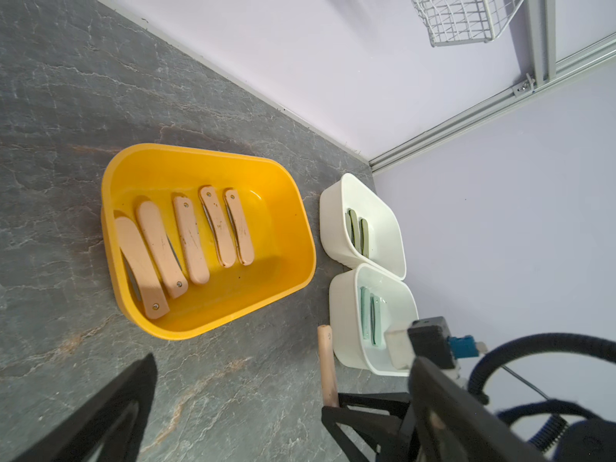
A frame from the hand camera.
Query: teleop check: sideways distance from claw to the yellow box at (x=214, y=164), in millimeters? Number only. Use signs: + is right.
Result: -69
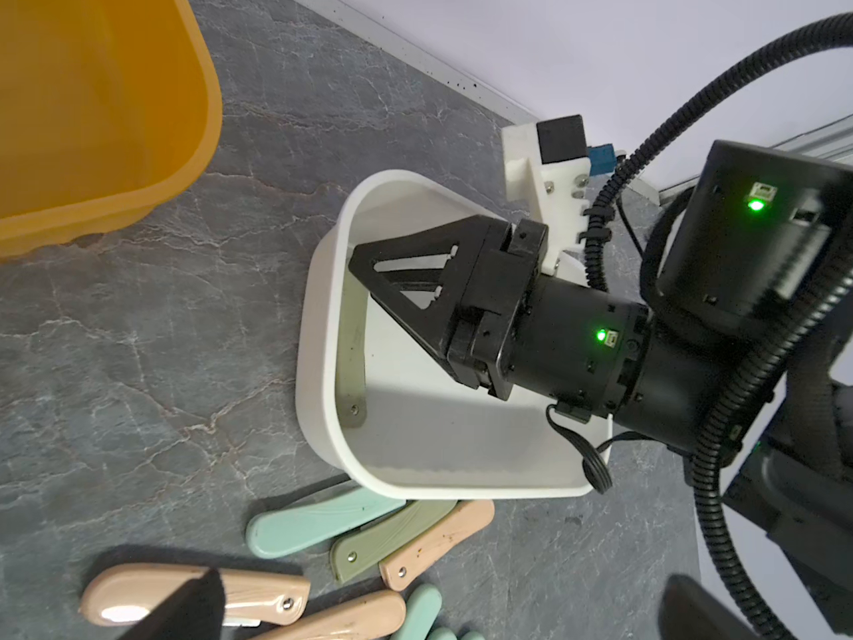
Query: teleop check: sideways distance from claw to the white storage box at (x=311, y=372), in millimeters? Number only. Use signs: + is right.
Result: -57
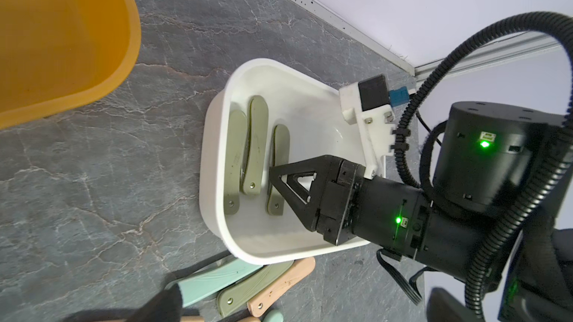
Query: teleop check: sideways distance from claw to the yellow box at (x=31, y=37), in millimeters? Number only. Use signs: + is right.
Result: -174
